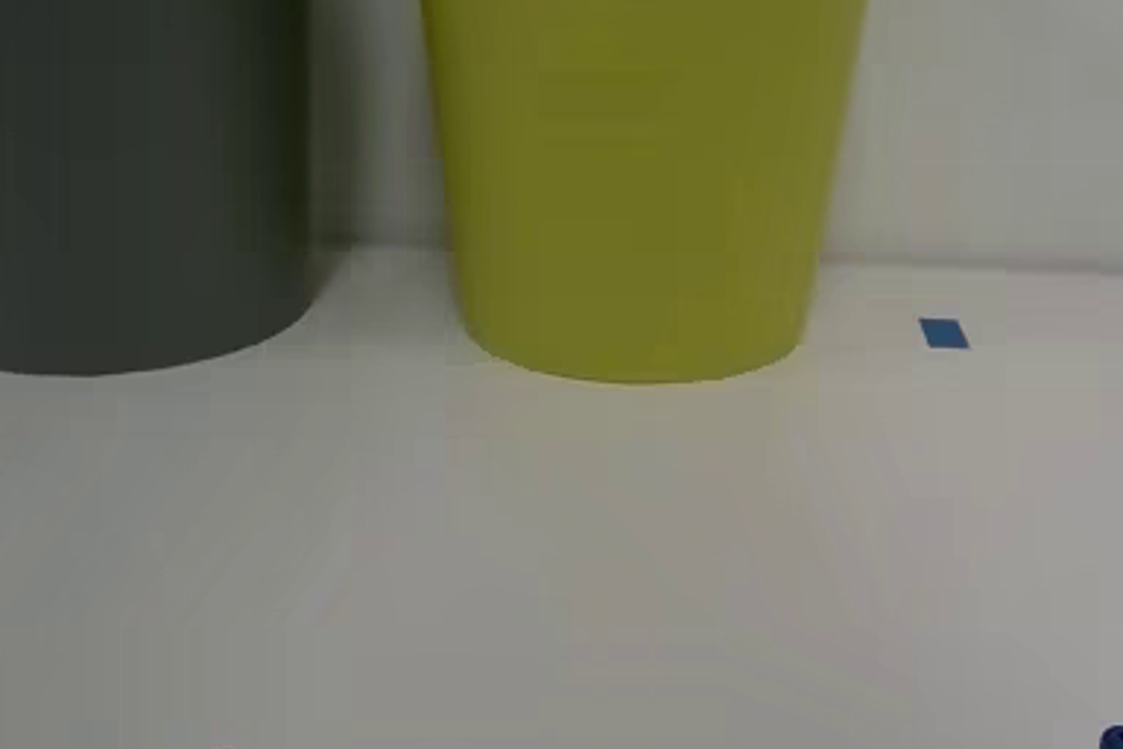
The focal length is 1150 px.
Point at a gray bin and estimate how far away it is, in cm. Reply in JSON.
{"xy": [138, 42], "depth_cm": 40.2}
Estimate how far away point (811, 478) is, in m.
0.400
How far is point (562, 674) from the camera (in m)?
0.296
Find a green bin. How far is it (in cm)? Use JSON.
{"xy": [641, 59], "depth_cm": 40.5}
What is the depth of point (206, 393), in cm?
44.2
